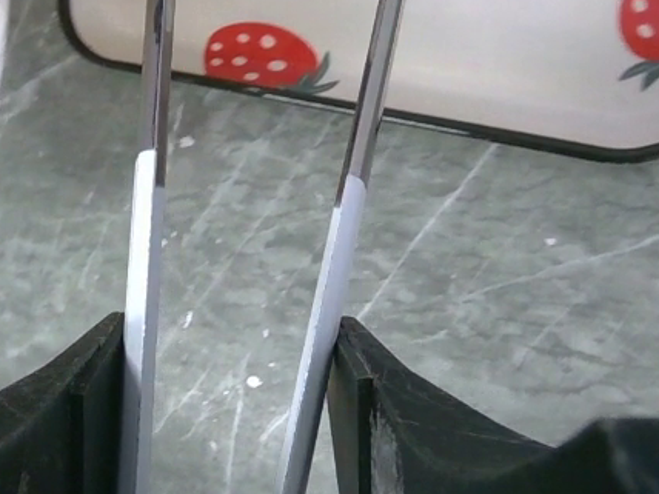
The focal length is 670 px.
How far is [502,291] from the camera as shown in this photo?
336 mm

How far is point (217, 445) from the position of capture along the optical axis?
38.1 cm

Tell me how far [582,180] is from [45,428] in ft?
0.955

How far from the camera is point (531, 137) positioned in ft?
1.055

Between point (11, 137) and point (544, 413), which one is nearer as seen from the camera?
point (544, 413)

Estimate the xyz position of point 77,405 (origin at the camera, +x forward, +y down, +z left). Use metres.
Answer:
(0.096, 0.024, 0.038)

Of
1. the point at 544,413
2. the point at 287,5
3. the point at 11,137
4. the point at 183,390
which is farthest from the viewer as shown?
the point at 11,137

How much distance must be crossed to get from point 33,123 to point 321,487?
0.283 m

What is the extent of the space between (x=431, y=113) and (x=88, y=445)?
0.272m

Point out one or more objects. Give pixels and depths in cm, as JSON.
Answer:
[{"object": "table", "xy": [598, 296], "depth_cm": 32.4}]

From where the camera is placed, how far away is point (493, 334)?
13.30 inches

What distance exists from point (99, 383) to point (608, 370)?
275 millimetres

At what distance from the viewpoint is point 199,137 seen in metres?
0.379

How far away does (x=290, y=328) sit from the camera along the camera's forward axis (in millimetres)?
367

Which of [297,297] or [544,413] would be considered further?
[297,297]

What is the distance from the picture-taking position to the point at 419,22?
1.115 ft

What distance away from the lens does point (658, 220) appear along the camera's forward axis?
31.7cm

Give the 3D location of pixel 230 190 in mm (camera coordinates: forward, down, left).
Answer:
(374, -32, 57)
